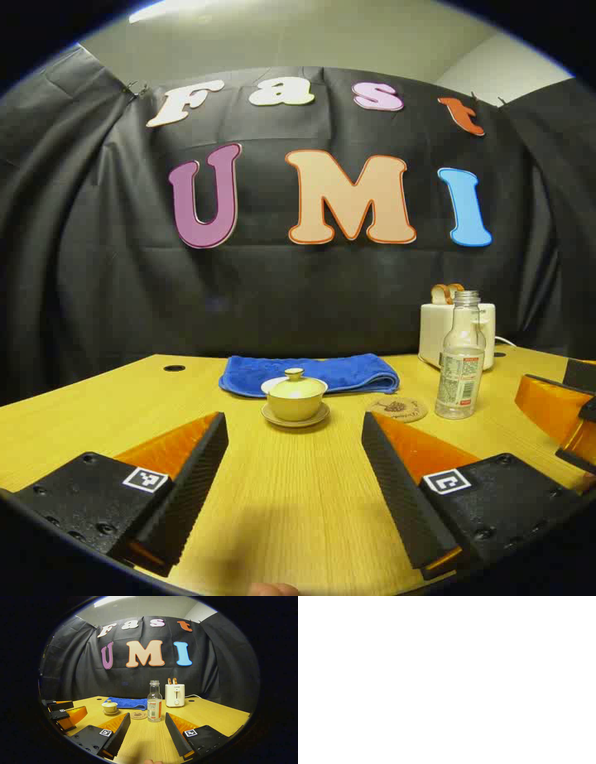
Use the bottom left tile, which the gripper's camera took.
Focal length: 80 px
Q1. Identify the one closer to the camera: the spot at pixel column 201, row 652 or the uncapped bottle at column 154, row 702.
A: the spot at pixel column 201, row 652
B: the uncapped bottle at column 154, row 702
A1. B

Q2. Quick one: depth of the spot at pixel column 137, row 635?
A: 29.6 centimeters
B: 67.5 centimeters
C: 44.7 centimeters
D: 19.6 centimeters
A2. B

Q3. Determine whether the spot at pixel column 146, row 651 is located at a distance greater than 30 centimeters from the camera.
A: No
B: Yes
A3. B

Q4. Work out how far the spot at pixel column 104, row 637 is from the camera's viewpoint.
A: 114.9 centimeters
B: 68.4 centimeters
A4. B

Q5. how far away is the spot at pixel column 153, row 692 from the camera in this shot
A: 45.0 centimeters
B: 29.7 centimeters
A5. B

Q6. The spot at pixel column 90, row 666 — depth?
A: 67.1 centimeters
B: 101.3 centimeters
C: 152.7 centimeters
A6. A

